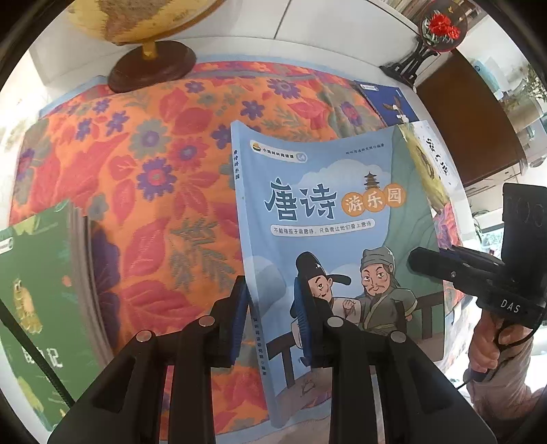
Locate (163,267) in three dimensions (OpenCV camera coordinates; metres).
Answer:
(-0.090, 0.033, 0.156)

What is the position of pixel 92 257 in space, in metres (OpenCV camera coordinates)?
(-0.161, 0.026, 0.136)

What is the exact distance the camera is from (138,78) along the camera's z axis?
0.180 m

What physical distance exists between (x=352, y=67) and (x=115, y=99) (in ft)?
1.512

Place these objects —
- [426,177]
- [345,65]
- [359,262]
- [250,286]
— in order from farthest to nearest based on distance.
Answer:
[345,65], [426,177], [359,262], [250,286]

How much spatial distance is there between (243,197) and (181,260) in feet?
0.272

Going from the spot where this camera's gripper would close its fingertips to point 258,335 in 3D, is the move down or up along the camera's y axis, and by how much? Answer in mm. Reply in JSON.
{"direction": "down", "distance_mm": 26}

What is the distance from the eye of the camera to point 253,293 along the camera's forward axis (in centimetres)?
11.1

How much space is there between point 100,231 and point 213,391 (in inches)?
6.92

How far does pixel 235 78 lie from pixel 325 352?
0.304 m

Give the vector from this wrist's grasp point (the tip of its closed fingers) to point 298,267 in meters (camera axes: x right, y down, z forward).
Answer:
(0.018, -0.009, 0.003)

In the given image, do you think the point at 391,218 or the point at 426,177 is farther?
the point at 426,177

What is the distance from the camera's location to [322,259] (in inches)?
5.65

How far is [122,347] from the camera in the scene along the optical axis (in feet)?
0.412

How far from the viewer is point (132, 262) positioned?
148 mm

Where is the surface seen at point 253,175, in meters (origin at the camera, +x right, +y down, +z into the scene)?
(-0.012, -0.035, 0.136)

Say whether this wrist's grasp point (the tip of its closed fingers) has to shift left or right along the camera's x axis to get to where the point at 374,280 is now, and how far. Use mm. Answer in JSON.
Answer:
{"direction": "right", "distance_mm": 78}

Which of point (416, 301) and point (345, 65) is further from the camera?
point (345, 65)

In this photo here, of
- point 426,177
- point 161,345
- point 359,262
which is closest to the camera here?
point 161,345

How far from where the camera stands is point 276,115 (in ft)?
0.737

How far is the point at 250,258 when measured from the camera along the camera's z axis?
116mm

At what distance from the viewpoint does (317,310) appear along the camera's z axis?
0.084 m

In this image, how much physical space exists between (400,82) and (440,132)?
0.188 metres

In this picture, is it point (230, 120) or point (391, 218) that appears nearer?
point (391, 218)

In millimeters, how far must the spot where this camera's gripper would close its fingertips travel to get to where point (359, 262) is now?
69

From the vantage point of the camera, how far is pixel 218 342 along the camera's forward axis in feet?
0.226

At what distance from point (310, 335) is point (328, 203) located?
109 millimetres
